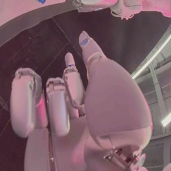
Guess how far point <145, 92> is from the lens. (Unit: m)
2.213 metres
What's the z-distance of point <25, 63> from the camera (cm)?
57.0 centimetres
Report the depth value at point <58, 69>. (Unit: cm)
79.2 centimetres
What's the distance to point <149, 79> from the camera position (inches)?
84.4 inches
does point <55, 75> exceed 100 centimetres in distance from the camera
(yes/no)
no
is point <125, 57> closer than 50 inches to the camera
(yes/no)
yes
